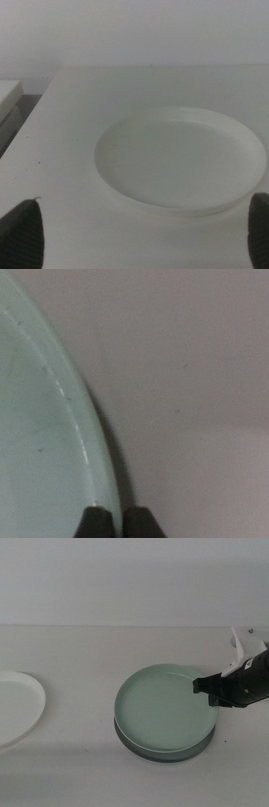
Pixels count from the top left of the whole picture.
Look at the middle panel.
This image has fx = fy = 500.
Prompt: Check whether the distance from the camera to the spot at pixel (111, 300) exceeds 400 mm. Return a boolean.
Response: false

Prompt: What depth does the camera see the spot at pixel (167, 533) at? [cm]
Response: It's roughly 16.0 cm from the lens.

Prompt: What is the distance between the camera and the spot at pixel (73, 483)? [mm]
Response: Its depth is about 150 mm.

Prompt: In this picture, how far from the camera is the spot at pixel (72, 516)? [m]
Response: Approximately 0.147 m.

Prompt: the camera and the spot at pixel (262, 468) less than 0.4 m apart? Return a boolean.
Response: true

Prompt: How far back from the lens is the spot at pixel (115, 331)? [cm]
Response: I'd estimate 16.9 cm.

